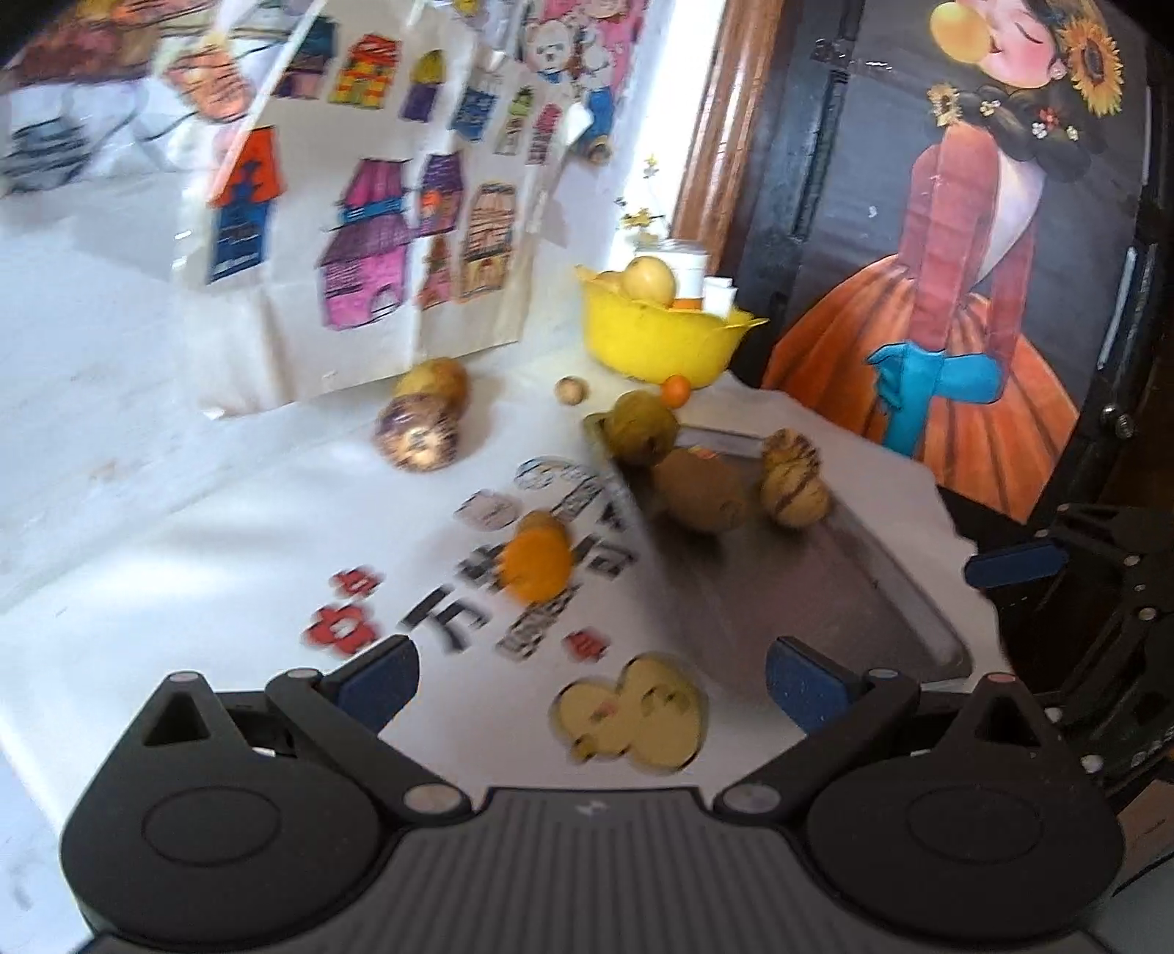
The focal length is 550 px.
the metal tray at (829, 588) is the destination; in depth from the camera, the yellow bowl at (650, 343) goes closer
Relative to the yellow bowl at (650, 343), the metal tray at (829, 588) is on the right in the image.
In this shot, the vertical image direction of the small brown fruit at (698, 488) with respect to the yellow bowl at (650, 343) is down.
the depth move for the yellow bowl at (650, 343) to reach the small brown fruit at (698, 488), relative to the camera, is closer
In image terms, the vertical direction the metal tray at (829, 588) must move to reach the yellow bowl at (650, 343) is up.
